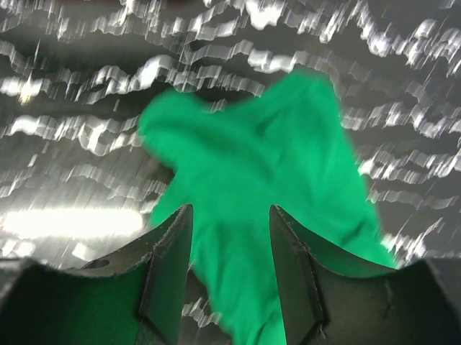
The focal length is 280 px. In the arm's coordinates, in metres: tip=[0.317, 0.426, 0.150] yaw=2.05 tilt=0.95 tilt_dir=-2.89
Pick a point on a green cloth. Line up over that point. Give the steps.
Green cloth: at (276, 149)
Spot straight below the gripper: (193, 201)
Offset right in the image ≈ 0.081 m
Offset up in the image ≈ 0.050 m
Image right, in the arm's axes = (cos(yaw), sin(yaw)) = (cos(2.05), sin(2.05)) = (-0.461, 0.887)
Image up, in the arm's axes = (-sin(yaw), cos(yaw)) = (-0.887, -0.461)
Move = offset right · image right + offset up · image up = 0.081 · (-0.461, 0.887) + 0.050 · (-0.887, -0.461) = (-0.082, 0.049) m
New position = tip + move = (0.317, 0.426) + (-0.082, 0.049) = (0.235, 0.475) m
Length of the move = √((-0.082)² + 0.049²) = 0.096 m
Lined up already (within 0.02 m)? 0.096 ≥ 0.02, so no
